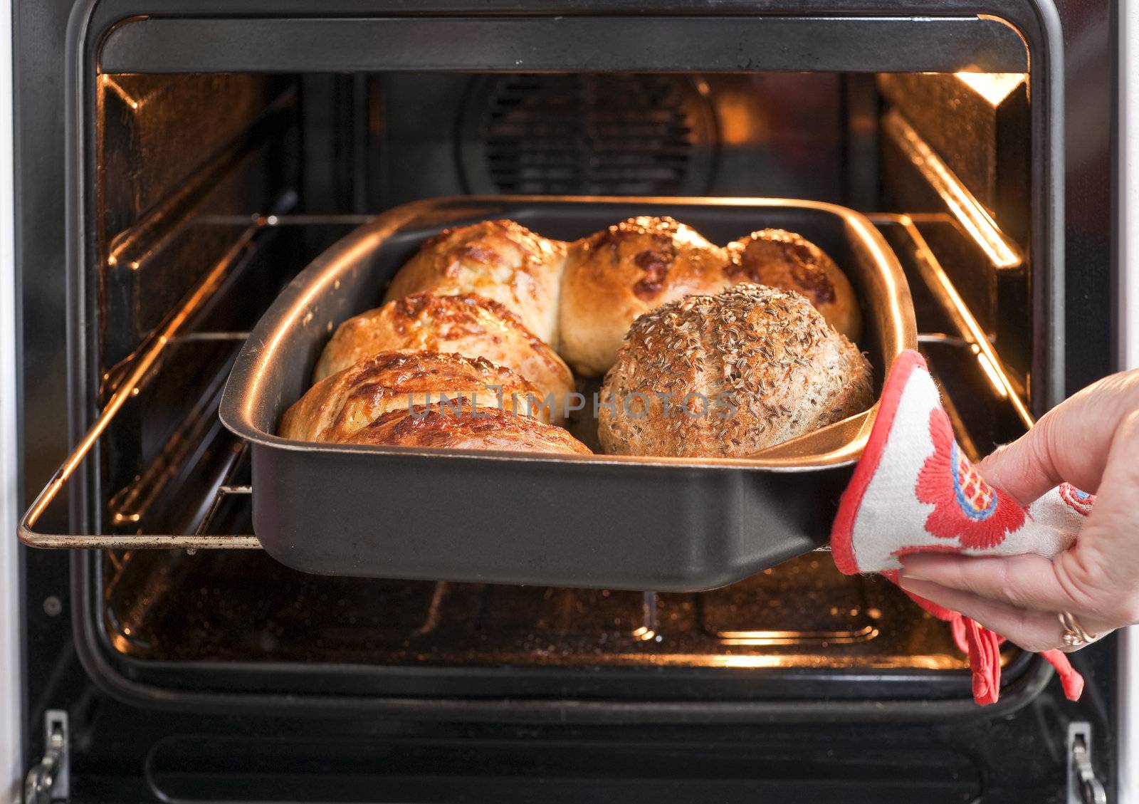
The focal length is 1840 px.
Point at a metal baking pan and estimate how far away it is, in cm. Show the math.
Pixel: (544, 492)
Endpoints: (254, 452), (875, 412)
Span in the image = sqrt((875 - 254)**2 + (452 - 412)**2) = 622 px
Actual span ~ 24.5 cm
Distance from the camera = focal length * actual span / span in the image = 1840 * 24.5 / 622 = 72.5 cm
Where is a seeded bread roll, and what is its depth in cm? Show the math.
Pixel: (728, 376)
Endpoints: (601, 399), (860, 353)
Span in the image = sqrt((860 - 601)**2 + (399 - 353)**2) = 263 px
Actual span ~ 12.0 cm
Distance from the camera = focal length * actual span / span in the image = 1840 * 12.0 / 263 = 84.0 cm
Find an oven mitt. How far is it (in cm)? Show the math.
Pixel: (943, 511)
Endpoints: (878, 409), (1070, 699)
Span in the image = sqrt((1070 - 878)**2 + (699 - 409)**2) = 348 px
Actual span ~ 13.7 cm
Distance from the camera = focal length * actual span / span in the image = 1840 * 13.7 / 348 = 72.4 cm
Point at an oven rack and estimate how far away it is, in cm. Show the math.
Pixel: (237, 451)
Endpoints: (25, 513), (1016, 267)
Span in the image = sqrt((1016 - 25)**2 + (513 - 267)**2) = 1021 px
Actual span ~ 53.1 cm
Distance from the camera = focal length * actual span / span in the image = 1840 * 53.1 / 1021 = 95.7 cm
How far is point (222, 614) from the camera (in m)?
0.983
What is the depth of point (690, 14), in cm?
82.9
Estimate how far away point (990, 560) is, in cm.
74.4
